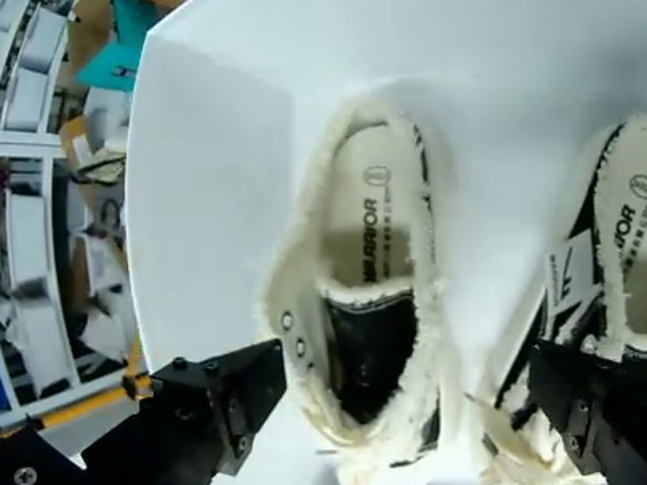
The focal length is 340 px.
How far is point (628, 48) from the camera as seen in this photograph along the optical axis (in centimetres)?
11.1

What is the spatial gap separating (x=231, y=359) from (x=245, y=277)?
0.123 meters

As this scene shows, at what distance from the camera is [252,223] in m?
0.214

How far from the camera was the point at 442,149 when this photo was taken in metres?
0.197

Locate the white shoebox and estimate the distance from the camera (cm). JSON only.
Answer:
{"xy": [524, 28], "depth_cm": 12.7}

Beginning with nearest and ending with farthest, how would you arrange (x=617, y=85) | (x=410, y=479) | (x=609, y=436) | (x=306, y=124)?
1. (x=609, y=436)
2. (x=617, y=85)
3. (x=410, y=479)
4. (x=306, y=124)

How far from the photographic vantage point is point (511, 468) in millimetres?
127

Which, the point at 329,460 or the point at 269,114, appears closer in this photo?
the point at 269,114

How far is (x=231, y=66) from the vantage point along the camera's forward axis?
0.602 feet

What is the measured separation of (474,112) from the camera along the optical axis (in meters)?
0.183

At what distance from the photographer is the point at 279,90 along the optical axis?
226mm

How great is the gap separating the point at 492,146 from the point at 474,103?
0.100 feet

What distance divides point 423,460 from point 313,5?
26.3cm

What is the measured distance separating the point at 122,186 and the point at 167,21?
125.9cm

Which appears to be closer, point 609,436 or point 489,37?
point 609,436

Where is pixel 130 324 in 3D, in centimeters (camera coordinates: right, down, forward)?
(-116.5, 47.3, 172.7)

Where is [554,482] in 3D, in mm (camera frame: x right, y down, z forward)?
(103, 123, 106)

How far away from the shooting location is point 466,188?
191 millimetres
